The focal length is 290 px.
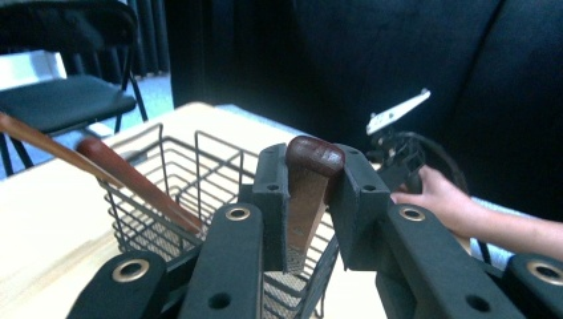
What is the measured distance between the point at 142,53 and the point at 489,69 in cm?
221.2

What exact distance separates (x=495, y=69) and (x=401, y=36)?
340mm

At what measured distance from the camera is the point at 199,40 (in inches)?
49.86

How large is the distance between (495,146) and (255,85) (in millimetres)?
1099

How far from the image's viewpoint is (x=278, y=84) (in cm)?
144.8

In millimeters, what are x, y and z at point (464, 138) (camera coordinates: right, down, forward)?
(716, -78, 1112)

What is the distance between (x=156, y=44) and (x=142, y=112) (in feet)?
4.551

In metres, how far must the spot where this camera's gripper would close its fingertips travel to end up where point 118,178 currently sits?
0.098

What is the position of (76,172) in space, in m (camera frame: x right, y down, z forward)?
(-0.306, 0.020, 0.429)

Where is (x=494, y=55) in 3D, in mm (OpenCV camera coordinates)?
(726, -351, 964)

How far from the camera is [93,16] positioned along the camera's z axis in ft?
2.746

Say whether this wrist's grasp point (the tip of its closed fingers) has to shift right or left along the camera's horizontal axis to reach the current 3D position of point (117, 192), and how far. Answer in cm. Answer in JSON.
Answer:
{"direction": "left", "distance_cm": 14.2}

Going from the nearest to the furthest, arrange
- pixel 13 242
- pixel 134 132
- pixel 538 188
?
pixel 13 242, pixel 134 132, pixel 538 188

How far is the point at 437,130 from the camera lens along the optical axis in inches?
45.33

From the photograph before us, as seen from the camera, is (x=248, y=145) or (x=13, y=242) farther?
(x=248, y=145)

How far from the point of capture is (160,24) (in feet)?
7.337

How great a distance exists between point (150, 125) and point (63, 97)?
2.184 feet

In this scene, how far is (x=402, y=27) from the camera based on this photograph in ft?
3.541

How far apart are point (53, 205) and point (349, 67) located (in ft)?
3.752

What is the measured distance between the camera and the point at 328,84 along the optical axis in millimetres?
1313

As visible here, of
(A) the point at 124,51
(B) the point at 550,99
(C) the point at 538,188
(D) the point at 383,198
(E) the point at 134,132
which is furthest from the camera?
(A) the point at 124,51

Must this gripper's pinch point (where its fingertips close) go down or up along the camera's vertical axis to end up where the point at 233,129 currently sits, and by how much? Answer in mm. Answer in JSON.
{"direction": "up", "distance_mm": 67}

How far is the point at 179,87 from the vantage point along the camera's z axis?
1.401 m

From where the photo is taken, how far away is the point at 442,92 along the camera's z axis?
1.086 meters

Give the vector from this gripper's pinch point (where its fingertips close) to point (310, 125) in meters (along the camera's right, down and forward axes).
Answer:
(0.140, -0.175, 1.340)

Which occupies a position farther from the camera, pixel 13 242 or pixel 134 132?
pixel 134 132

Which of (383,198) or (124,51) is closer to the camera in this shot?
(383,198)
